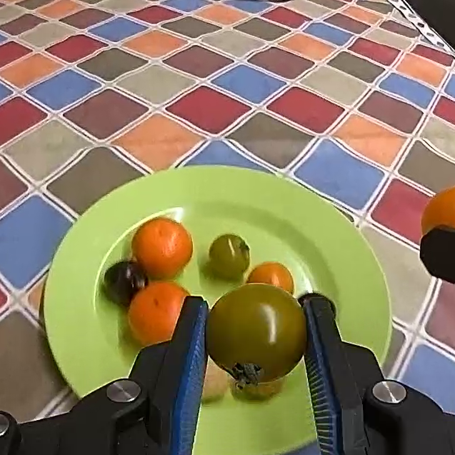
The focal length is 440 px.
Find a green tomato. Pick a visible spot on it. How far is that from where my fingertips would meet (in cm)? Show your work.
Where the fingertips would meet: at (254, 313), depth ≈ 13.1 cm
Green tomato: at (256, 330), depth ≈ 10.4 cm
Ahead = object depth − fingertip depth = 10.4 − 13.1 = -2.7 cm
Right of the fingertips ≈ 0.0 cm
Down from the fingertips ≈ -0.3 cm
Total distance = √(ahead² + right² + down²) = √((-2.7)² + 0.0² + (-0.3)²) = 2.7 cm
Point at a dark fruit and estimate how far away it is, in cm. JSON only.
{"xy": [125, 282], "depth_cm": 25.0}
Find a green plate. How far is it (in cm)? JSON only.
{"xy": [331, 226], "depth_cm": 31.8}
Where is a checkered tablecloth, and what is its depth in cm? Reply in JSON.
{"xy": [188, 84], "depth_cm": 47.0}
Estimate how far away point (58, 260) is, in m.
0.26
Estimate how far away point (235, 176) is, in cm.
34.2
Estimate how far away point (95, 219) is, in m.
0.29
